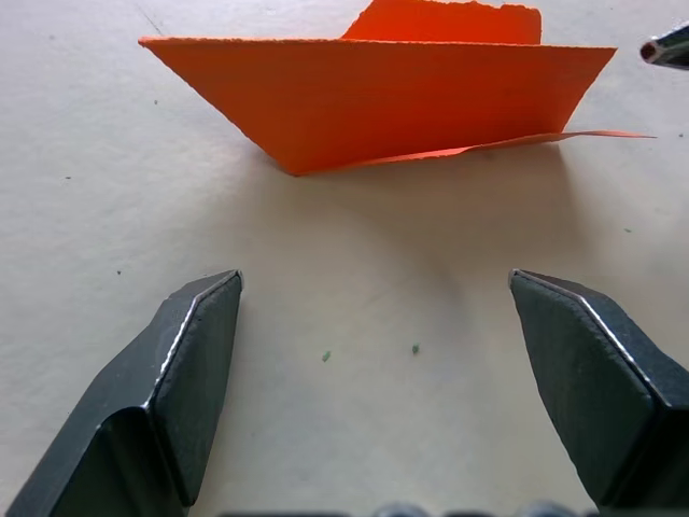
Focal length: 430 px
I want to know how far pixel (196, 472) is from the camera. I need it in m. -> 0.069 m
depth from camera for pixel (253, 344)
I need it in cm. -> 10.3 cm
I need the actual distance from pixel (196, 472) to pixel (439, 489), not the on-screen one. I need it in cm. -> 5.9 cm
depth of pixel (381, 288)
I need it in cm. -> 11.9 cm
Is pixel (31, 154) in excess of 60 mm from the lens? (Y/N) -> Y
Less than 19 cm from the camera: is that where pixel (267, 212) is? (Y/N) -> Y
